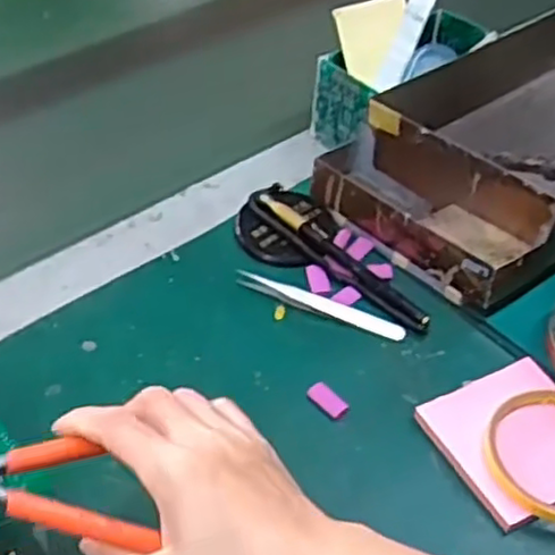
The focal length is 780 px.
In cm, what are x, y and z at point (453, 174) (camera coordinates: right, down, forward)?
(11.5, -6.6, 52.7)

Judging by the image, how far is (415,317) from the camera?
19.55 inches

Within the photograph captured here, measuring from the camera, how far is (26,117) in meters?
0.696

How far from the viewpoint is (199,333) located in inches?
19.10

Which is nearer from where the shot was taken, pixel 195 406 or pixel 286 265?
pixel 195 406

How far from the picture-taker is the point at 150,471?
29.0 cm

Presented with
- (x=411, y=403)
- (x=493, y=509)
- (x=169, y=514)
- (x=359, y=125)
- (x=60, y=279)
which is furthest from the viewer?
(x=359, y=125)

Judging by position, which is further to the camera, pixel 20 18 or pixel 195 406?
pixel 20 18

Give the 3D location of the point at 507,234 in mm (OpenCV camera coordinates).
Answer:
(149, -26, 513)

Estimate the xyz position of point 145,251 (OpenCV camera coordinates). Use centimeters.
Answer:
(-8.9, -1.6, 53.5)

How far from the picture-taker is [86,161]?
0.626 meters

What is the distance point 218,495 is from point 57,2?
25.69 inches

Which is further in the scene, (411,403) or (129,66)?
(129,66)

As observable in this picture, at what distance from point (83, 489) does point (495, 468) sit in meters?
0.214

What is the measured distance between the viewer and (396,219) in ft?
1.690

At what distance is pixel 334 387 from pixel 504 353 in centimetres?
11.1

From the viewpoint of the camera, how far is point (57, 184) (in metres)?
0.604

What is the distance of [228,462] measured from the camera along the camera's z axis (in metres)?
0.295

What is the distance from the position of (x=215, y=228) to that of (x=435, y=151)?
15.7 centimetres

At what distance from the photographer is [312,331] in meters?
0.489

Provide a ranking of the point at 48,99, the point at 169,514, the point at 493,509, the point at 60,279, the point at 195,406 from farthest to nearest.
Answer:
the point at 48,99 → the point at 60,279 → the point at 493,509 → the point at 195,406 → the point at 169,514

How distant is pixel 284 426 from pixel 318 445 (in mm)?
23
